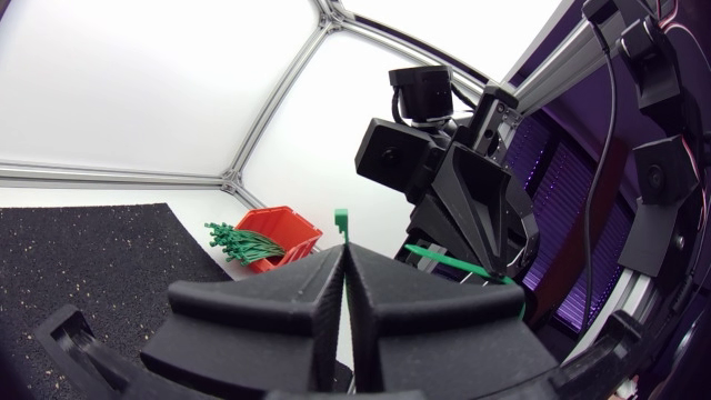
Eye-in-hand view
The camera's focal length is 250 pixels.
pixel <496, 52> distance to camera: 51.8 centimetres
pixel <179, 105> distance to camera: 55.0 centimetres
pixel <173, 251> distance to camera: 41.2 centimetres
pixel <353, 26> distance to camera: 80.3 centimetres
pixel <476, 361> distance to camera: 2.8 centimetres
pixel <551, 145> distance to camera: 200.3 centimetres
